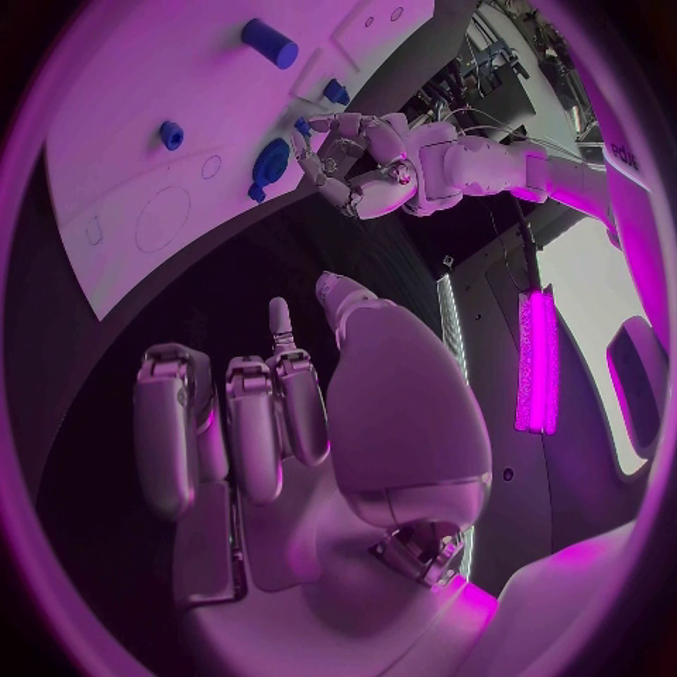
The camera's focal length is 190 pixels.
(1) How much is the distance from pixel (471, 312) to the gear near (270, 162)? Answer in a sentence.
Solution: They're about 271.1 centimeters apart.
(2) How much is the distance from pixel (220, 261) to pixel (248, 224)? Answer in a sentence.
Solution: They're about 9.9 centimeters apart.
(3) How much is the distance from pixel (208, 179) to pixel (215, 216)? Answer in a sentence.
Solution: They're about 6.1 centimeters apart.
